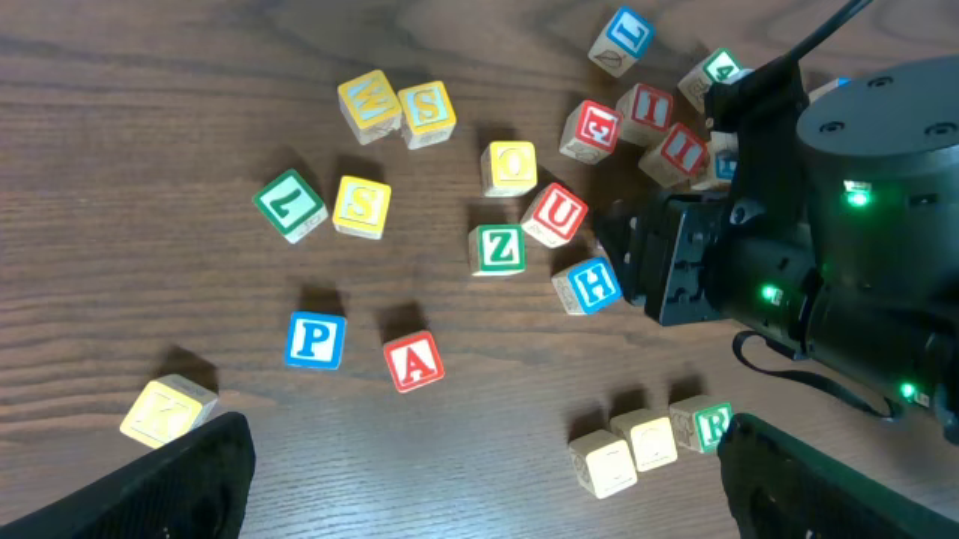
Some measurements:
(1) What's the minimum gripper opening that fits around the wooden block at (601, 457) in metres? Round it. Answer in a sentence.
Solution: The true width of the wooden block at (601, 457) is 0.04 meters.
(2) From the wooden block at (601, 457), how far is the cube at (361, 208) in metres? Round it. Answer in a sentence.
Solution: The actual distance between the wooden block at (601, 457) and the cube at (361, 208) is close to 0.22 meters.
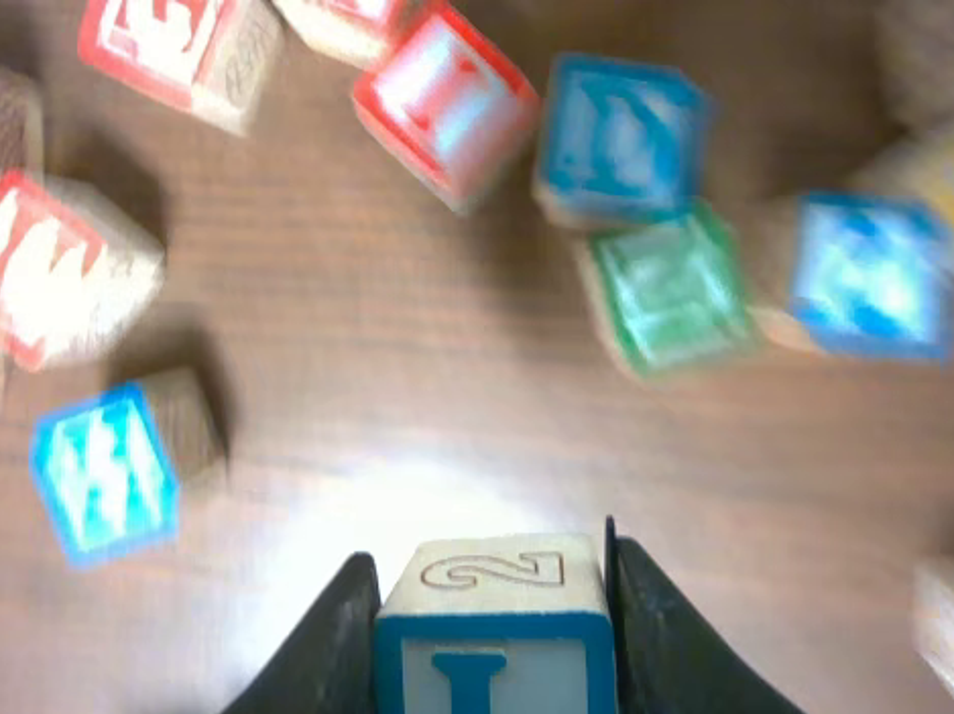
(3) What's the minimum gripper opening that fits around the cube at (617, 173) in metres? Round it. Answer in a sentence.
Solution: The true width of the cube at (617, 173) is 0.04 meters.
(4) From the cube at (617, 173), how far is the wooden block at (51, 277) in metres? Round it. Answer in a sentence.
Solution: The actual distance between the cube at (617, 173) and the wooden block at (51, 277) is close to 0.13 meters.
